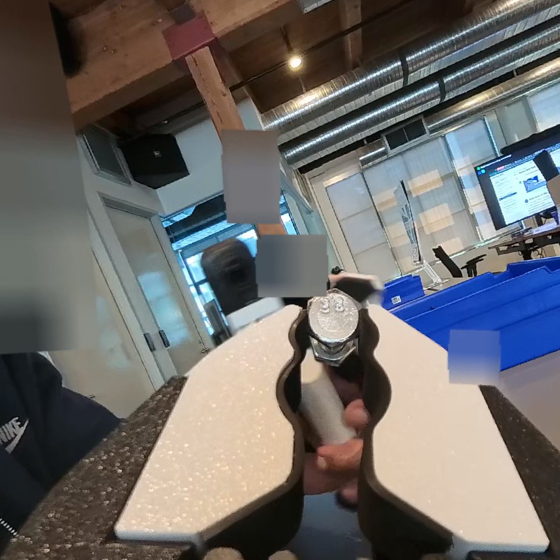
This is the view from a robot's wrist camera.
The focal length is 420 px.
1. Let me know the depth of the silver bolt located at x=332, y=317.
5.1 inches.
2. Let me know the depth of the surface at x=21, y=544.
2.4 inches.
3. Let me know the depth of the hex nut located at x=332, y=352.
5.4 inches.
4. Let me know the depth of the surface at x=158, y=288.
163.1 inches.
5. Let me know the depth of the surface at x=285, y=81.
203.5 inches.
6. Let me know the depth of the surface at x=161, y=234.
183.2 inches.
